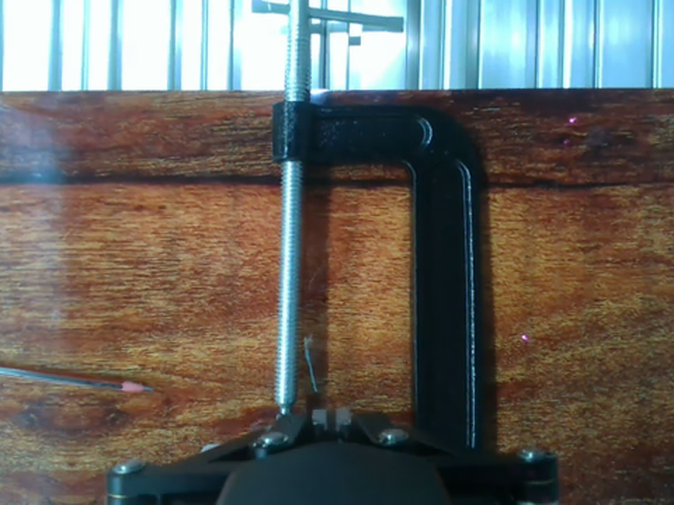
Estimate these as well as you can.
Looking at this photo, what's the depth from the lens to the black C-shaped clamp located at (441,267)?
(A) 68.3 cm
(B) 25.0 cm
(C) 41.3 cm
(C)
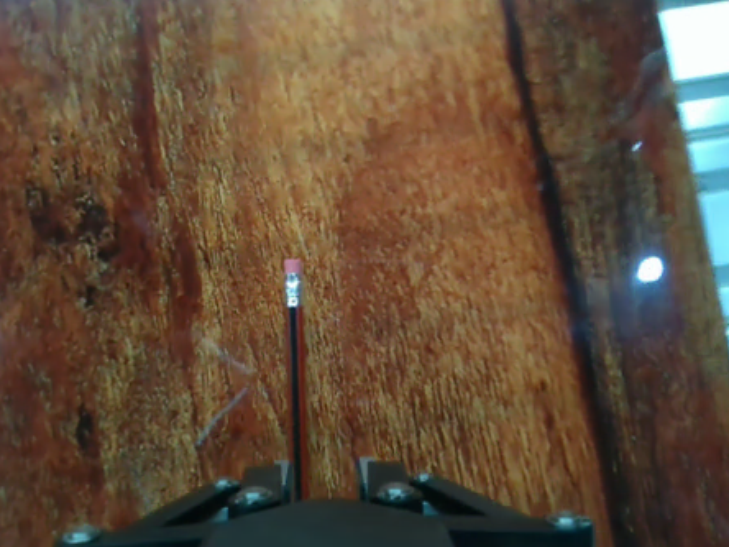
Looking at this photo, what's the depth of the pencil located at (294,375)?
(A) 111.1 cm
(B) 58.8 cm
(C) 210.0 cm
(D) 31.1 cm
(D)
